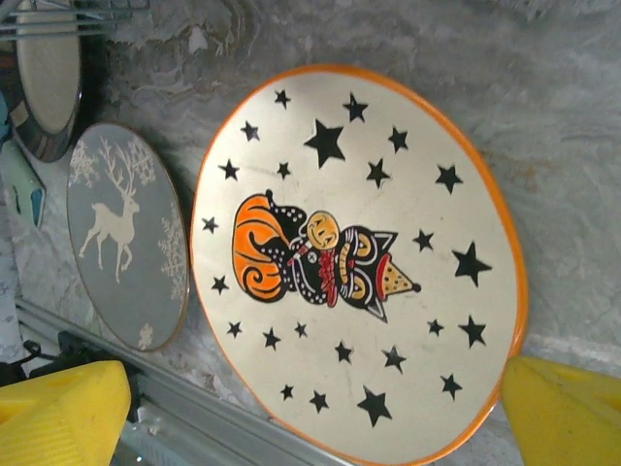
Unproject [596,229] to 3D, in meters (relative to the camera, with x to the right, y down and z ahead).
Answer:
(0.116, -0.002, 0.152)

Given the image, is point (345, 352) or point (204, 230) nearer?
point (345, 352)

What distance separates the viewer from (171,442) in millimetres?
400

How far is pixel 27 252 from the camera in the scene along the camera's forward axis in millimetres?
588

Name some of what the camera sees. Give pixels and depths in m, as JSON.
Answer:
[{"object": "round orange-rimmed star plate", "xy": [359, 252], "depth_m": 0.211}]

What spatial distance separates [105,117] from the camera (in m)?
0.38

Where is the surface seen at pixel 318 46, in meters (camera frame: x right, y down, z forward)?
(0.004, -0.107, 0.216)

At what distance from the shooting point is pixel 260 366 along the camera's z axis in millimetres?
266

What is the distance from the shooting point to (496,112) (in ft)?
0.55

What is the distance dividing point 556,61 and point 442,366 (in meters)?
0.14

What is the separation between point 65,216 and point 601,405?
550mm

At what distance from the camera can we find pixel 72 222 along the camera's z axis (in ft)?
1.34

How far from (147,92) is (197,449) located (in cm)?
33.8

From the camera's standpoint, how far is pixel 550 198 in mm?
160

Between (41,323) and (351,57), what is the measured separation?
0.66 m

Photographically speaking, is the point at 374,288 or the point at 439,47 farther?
the point at 374,288

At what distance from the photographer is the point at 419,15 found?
180mm

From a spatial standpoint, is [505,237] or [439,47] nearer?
[505,237]
